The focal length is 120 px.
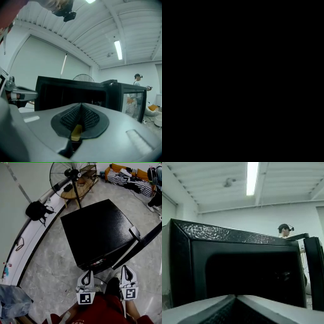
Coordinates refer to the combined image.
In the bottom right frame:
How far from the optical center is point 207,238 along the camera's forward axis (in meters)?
0.116

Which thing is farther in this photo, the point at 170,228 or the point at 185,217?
the point at 185,217

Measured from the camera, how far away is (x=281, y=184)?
2.979 metres

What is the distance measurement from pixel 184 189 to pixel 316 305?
3.194 m

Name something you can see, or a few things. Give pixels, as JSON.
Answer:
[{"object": "fridge", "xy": [239, 268]}]

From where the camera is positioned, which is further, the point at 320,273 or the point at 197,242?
the point at 320,273

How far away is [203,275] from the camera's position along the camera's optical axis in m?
0.116

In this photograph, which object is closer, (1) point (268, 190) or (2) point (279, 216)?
(1) point (268, 190)

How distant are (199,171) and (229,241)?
2634mm

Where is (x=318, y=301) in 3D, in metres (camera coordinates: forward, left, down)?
(0.303, -0.226, 0.174)

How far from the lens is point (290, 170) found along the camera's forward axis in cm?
244.7

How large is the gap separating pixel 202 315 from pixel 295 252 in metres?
0.330

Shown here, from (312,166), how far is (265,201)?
67.32 inches

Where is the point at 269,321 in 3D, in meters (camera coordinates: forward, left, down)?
(0.067, -0.017, 0.049)

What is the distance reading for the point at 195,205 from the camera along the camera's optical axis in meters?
3.297

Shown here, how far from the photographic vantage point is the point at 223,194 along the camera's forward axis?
10.247 feet

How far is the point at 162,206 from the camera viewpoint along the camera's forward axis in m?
2.077

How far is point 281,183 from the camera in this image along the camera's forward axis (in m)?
2.942
